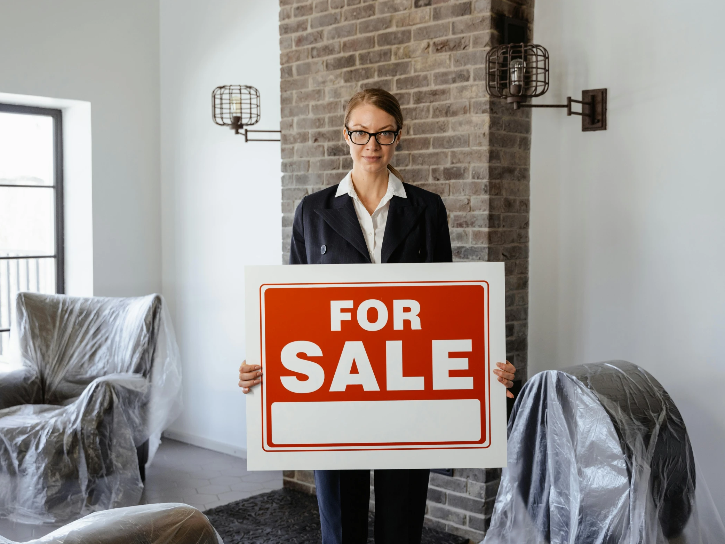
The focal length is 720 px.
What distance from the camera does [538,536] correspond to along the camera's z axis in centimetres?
235

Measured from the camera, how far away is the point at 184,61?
14.5 feet

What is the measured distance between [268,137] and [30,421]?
185 cm

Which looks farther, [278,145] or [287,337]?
[278,145]

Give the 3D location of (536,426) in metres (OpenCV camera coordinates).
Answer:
(0.57, 0.50, 2.36)

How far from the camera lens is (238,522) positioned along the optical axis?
3211mm

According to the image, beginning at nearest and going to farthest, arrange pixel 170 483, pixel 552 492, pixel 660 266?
pixel 552 492 < pixel 660 266 < pixel 170 483

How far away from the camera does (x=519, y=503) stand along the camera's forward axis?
7.88ft

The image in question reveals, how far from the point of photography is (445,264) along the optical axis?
1.68 m

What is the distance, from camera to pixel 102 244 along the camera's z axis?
4.34 meters

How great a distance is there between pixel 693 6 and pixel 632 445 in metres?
1.56

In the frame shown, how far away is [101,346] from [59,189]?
126 cm

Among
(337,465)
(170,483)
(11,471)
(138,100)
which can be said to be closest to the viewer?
(337,465)

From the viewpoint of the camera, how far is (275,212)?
396cm

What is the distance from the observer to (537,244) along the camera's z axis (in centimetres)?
305

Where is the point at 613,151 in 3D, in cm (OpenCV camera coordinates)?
(97, -47, 281)

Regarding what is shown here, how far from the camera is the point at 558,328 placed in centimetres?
301

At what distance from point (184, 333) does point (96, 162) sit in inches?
45.5

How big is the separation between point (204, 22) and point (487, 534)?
3.28 m

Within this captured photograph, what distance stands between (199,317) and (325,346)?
2.88m

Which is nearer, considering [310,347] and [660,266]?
[310,347]

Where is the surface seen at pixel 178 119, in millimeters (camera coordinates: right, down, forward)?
(-1135, -940, 4485)
